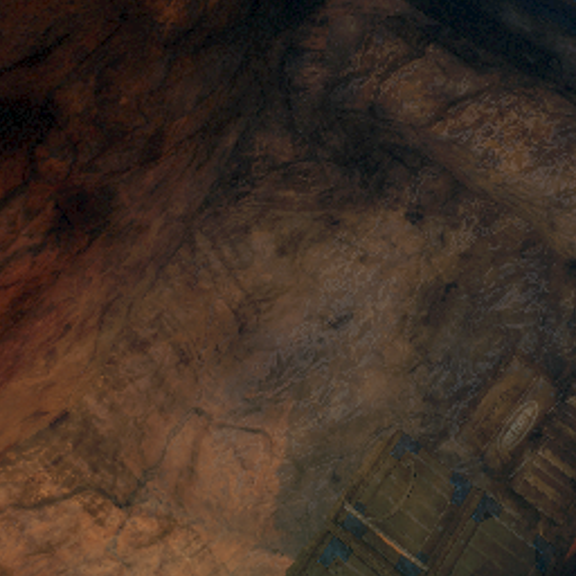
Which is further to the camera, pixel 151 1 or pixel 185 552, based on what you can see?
pixel 185 552

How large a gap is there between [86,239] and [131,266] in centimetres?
141

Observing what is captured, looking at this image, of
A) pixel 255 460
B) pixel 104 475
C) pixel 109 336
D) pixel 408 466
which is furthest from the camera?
pixel 255 460

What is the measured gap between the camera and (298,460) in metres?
9.53

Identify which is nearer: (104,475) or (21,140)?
(21,140)

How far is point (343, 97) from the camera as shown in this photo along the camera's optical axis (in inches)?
315

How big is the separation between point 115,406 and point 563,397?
5.15m

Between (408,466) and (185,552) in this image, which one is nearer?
(408,466)

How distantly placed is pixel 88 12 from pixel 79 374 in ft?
15.3

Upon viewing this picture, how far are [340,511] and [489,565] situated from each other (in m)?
1.40

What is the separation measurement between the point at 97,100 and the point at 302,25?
11.0 ft

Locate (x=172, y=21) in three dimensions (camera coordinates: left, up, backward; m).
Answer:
(0.81, 1.92, -5.09)

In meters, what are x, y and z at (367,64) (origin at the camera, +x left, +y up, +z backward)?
(-0.91, 2.51, -7.74)

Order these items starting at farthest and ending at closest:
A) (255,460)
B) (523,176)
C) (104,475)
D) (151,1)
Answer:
(255,460)
(104,475)
(523,176)
(151,1)

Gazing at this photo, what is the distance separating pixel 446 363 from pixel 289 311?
217 centimetres

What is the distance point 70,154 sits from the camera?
5239 millimetres

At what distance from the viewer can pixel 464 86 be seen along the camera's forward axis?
755 centimetres

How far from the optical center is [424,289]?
9.07 meters

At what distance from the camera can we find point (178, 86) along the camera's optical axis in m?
5.72

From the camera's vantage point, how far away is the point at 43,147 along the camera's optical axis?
4.99 metres

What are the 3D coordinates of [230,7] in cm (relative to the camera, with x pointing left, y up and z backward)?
(44, 224, -559)

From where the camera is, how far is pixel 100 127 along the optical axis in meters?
5.33

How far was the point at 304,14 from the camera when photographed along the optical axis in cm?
758
